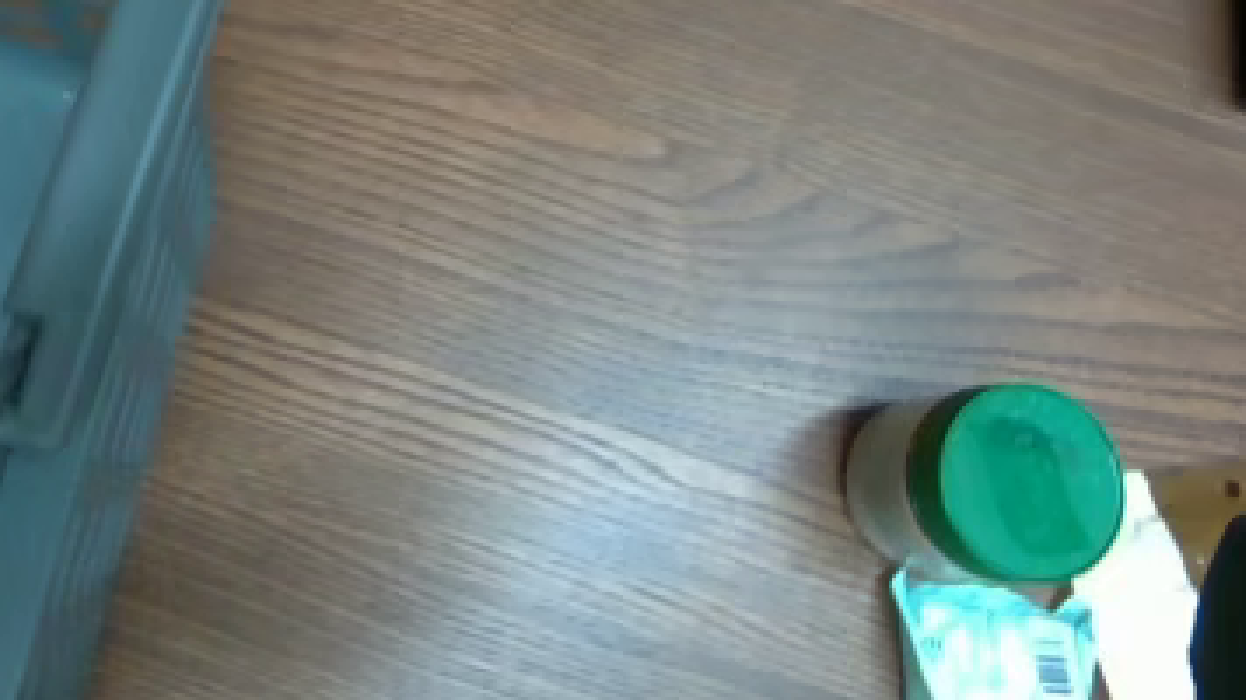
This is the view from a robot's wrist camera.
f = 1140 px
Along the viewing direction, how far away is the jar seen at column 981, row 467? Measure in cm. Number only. 37.6
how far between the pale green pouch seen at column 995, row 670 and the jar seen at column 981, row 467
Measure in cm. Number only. 9.8
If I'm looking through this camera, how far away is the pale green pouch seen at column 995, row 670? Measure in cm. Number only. 41.7
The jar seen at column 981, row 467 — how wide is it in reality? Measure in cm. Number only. 6.1
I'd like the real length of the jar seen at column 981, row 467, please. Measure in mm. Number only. 97
